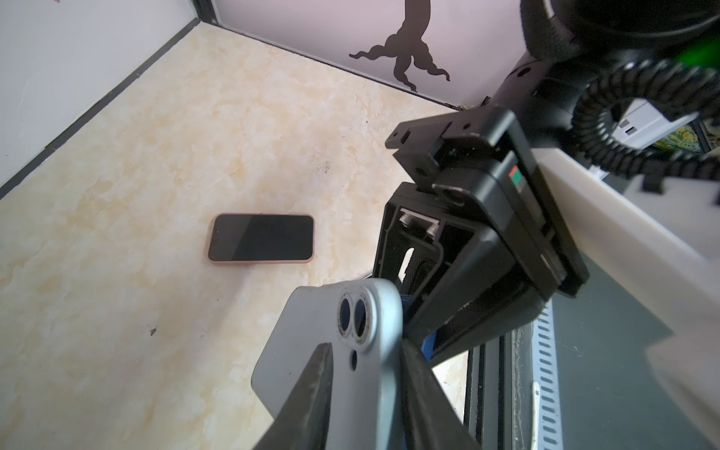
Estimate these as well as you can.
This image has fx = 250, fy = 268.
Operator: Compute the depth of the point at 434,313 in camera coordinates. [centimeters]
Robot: 9.3cm.
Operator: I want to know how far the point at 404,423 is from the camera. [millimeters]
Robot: 85mm.
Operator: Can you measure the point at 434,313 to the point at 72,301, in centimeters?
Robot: 46.0cm.
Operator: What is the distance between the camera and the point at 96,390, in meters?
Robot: 0.285m.
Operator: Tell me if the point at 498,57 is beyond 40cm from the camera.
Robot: Yep.
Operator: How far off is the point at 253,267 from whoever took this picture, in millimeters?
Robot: 367mm.
